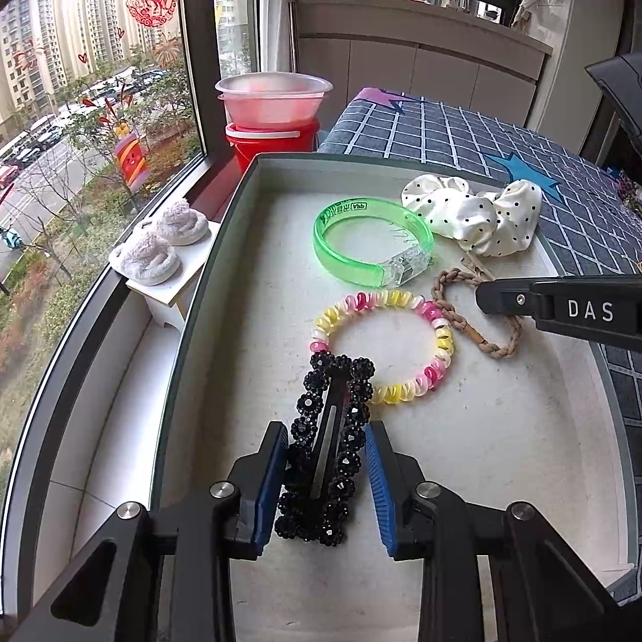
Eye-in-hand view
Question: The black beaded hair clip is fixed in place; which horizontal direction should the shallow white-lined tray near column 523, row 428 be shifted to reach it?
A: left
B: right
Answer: A

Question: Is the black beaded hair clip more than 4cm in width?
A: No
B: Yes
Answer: A

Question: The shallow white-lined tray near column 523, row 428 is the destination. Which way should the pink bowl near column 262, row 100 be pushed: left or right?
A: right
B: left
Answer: A

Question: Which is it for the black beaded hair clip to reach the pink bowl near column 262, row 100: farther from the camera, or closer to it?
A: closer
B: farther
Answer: B

